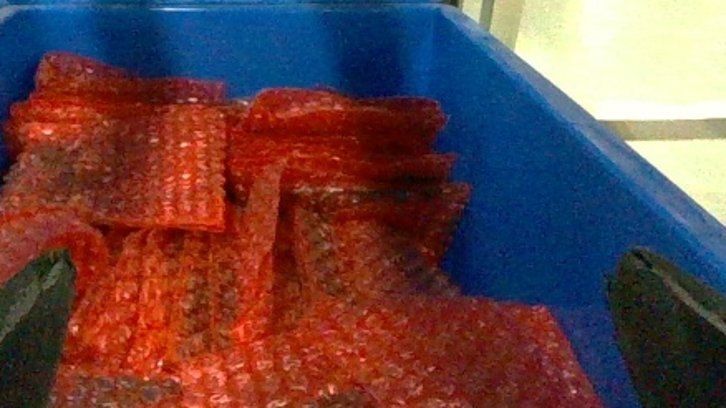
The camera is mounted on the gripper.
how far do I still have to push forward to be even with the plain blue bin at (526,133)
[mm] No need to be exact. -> About 216 mm.
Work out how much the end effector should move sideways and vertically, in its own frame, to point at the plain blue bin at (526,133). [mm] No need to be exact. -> Move the gripper 116 mm to the right and 107 mm down.
